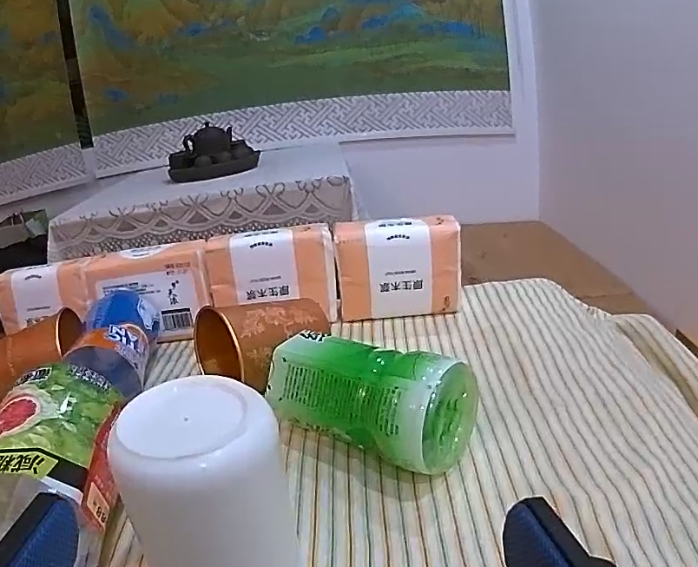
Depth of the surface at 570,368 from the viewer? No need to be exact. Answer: roughly 384 mm
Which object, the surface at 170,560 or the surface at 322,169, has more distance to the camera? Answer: the surface at 322,169
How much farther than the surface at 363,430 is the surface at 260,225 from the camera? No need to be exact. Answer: roughly 856 mm
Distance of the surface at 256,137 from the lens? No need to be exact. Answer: roughly 1769 mm
